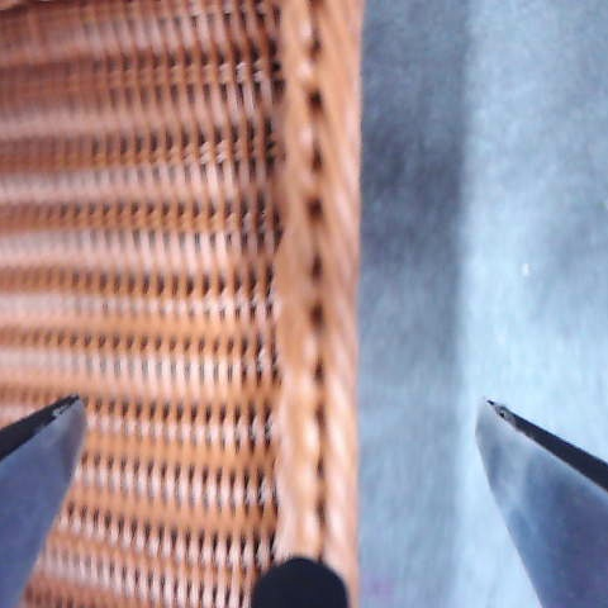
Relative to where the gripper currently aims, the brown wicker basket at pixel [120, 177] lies 0.055 m left and 0.043 m up.
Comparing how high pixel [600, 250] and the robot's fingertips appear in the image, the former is higher.
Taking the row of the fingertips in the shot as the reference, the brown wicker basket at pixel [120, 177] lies above it.
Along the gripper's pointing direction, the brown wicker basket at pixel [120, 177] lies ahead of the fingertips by 0.070 m.
